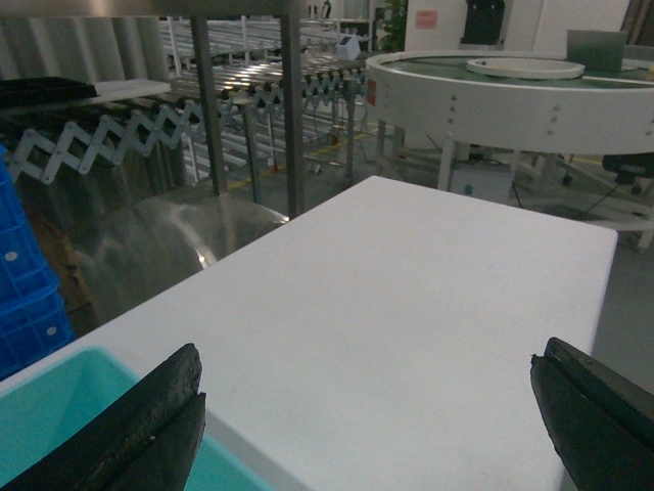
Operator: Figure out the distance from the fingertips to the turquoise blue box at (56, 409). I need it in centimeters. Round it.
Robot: About 32 cm
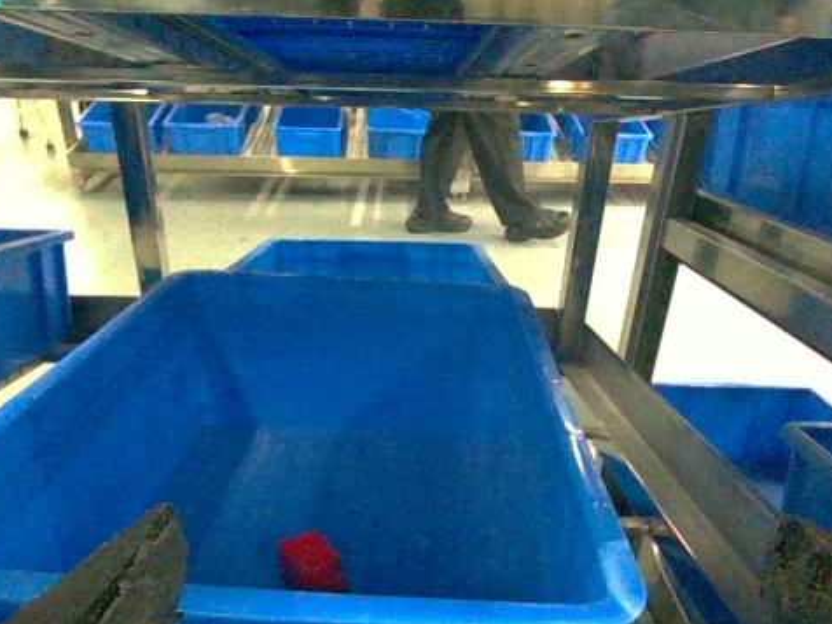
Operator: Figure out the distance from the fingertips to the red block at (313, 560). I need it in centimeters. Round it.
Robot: About 41 cm
